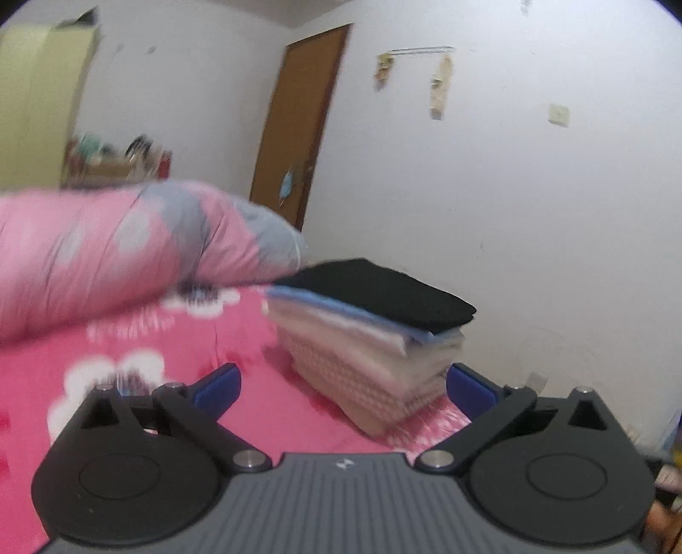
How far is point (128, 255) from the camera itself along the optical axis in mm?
549

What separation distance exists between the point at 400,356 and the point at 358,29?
2.216 metres

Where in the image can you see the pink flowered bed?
(128, 354)

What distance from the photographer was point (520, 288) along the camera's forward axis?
44.51 inches

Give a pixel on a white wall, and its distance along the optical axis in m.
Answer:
(512, 213), 1.128 m

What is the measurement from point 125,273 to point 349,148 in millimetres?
1552

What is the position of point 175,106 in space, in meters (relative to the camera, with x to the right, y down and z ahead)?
(-1.303, -1.424, 1.888)

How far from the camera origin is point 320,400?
0.524m

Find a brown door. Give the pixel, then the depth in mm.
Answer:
[299, 128], 2064 mm

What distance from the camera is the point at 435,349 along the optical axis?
0.428 m

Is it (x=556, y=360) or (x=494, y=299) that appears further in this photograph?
(x=494, y=299)

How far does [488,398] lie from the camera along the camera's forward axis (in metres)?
0.105

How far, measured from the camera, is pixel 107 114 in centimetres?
155.3

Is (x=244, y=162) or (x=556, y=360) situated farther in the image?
(x=244, y=162)

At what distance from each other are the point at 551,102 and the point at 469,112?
1.297 ft

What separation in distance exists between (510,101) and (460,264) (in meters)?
0.779

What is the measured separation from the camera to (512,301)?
1155mm

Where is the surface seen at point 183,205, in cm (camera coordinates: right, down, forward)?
(-39.2, -20.9, 68.4)

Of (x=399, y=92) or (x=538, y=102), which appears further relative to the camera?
(x=399, y=92)

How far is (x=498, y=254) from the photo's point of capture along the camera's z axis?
3.904 feet

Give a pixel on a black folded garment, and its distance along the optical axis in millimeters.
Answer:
[375,294], 450 millimeters
